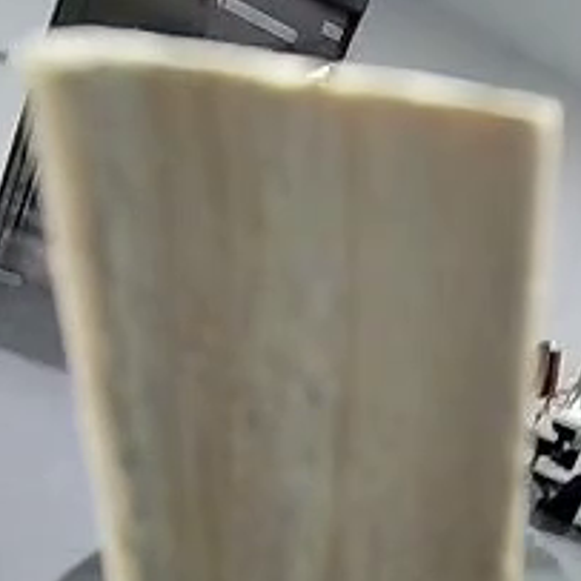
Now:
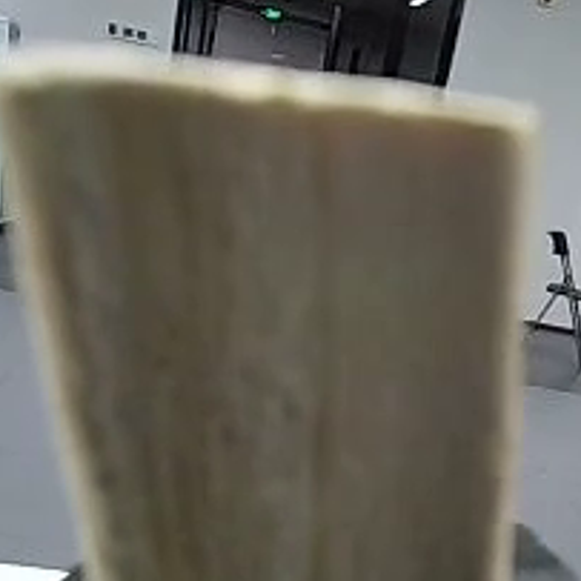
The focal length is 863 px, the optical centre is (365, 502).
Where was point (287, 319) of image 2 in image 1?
moved
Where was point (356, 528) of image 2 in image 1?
moved
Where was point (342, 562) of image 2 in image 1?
moved
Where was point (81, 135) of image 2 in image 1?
on the gripper
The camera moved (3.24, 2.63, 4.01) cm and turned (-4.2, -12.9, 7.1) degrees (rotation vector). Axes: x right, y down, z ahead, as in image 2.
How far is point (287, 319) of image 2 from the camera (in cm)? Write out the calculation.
Same point in image 1: it moved, so can't triangulate
Depth ≈ 5.0 cm
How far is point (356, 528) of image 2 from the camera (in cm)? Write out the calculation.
Same point in image 1: it moved, so can't triangulate
Depth ≈ 5.4 cm
